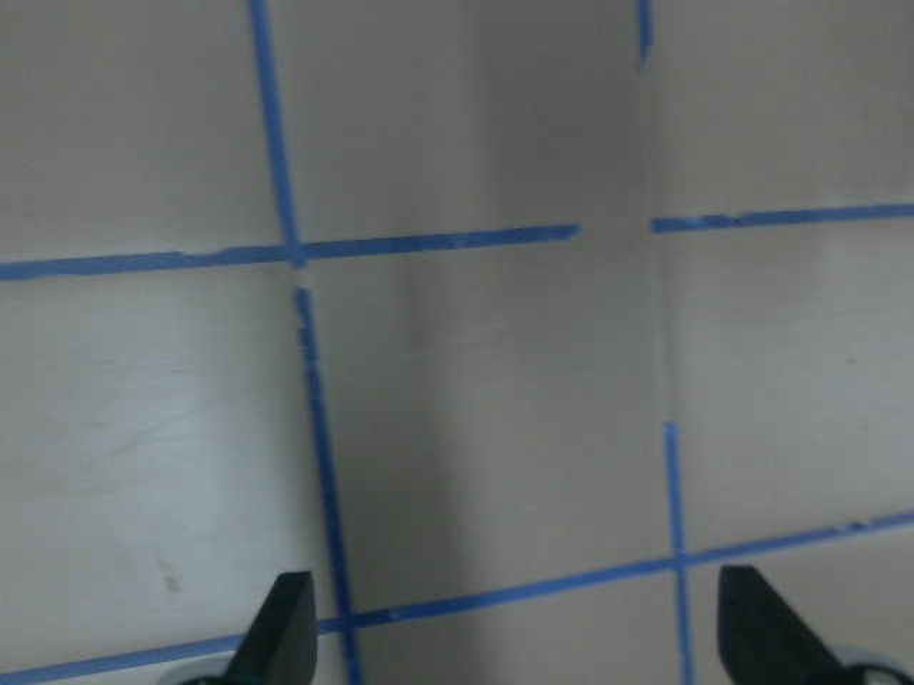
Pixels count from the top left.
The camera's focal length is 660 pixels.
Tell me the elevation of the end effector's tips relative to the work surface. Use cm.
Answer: 27
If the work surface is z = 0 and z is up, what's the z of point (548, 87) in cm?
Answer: 0
